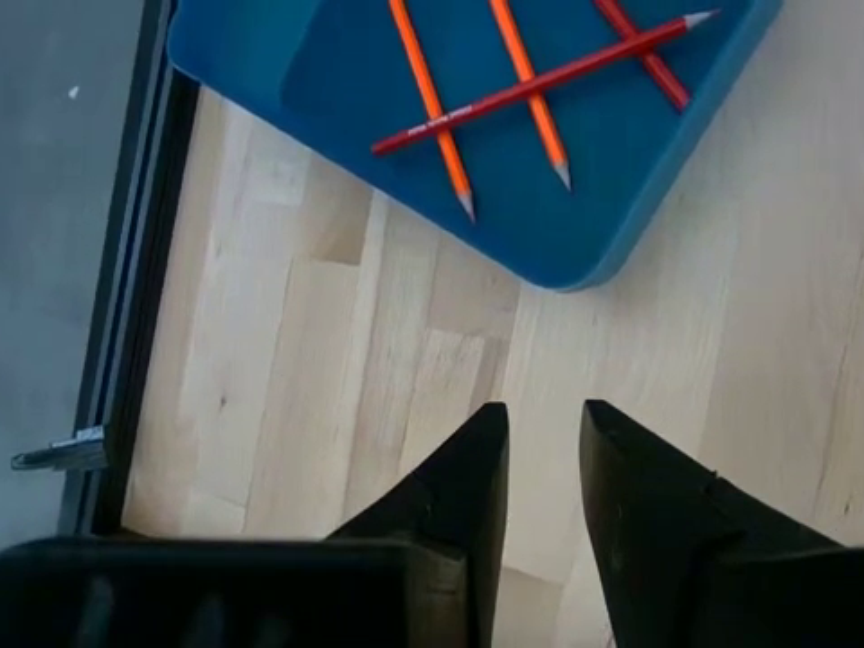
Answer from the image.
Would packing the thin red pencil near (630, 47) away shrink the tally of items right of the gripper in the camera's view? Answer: yes
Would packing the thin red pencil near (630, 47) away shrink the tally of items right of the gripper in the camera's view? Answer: yes
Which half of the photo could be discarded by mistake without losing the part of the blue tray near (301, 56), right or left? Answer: right
